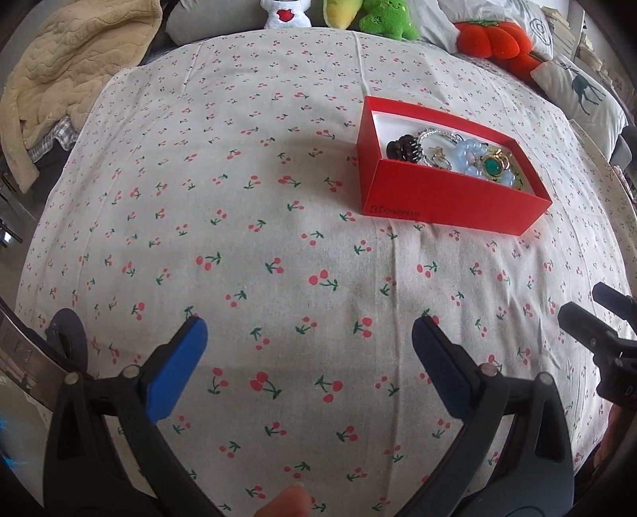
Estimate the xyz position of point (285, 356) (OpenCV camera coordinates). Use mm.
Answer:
(-13, 61, 133)

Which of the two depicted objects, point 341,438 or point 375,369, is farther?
point 375,369

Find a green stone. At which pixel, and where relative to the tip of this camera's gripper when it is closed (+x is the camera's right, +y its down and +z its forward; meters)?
[494, 166], offset (0.160, -0.107, 0.026)

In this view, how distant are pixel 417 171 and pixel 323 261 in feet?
0.283

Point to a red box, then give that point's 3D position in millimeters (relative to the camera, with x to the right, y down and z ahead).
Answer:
(445,203), at (103, -36, 160)

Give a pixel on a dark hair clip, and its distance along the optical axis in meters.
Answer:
(404,148), 0.157 meters

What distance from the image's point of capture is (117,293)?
15.1 centimetres

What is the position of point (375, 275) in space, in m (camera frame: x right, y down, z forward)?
(0.045, 0.017, 0.159)

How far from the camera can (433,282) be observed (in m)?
0.159

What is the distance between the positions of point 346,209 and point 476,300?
124 millimetres

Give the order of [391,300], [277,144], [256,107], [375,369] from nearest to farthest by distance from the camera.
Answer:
[375,369] < [391,300] < [277,144] < [256,107]

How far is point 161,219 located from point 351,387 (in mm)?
190

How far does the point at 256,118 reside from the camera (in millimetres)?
242

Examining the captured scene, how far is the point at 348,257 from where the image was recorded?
164 mm

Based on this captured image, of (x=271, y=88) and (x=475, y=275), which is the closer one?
(x=475, y=275)

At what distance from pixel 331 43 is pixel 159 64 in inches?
13.71

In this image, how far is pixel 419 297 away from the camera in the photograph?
0.499ft

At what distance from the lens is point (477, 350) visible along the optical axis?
13.1 cm

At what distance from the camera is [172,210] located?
0.600 feet

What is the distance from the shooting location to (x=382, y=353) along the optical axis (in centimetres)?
13.2
